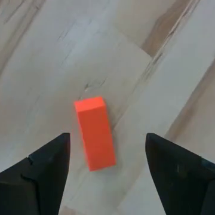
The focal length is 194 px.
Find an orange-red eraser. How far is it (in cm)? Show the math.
Location: (95, 132)
Edge pixels: (88, 98), (103, 168)
Size in pixels = sqrt((103 - 88)^2 + (168 - 98)^2) = 72 px
Actual size: about 5.2 cm
Distance from the camera = focal length * actual size / size in pixels = 194 * 5.2 / 72 = 14.0 cm
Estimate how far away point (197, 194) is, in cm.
6.5
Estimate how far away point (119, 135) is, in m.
0.146
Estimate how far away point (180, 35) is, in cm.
14.7
